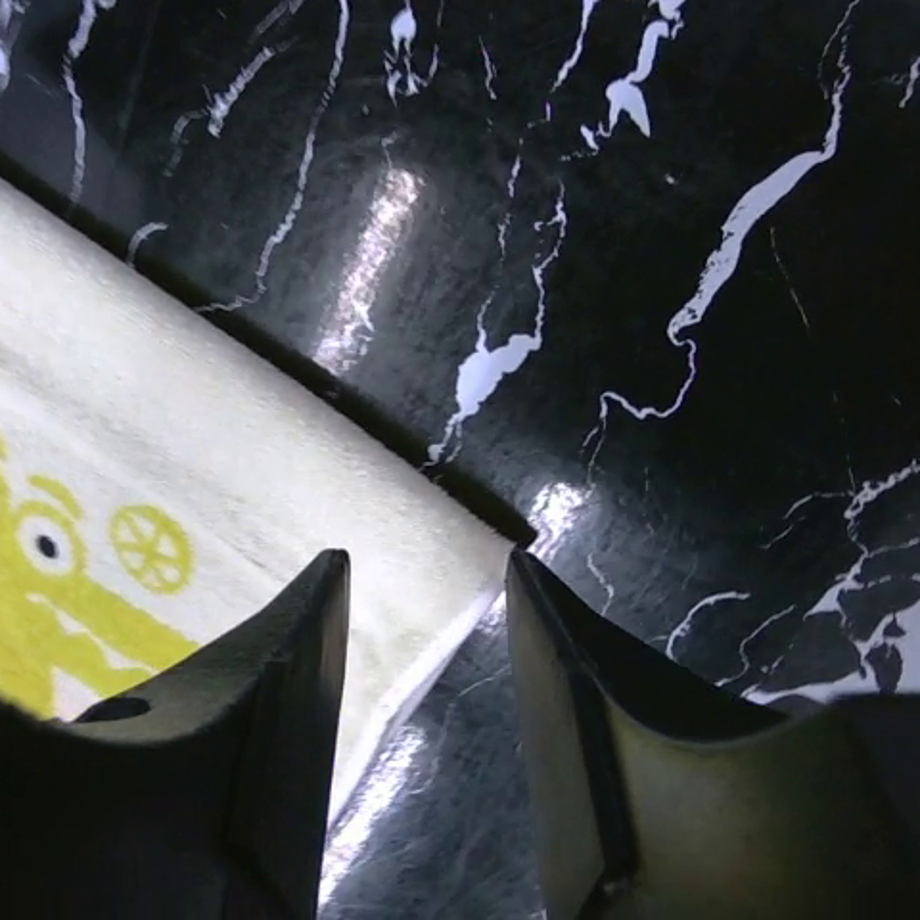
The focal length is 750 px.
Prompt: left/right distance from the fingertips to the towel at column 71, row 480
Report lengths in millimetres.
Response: Left 119mm

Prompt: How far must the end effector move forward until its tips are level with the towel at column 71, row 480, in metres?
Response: Approx. 0.077m

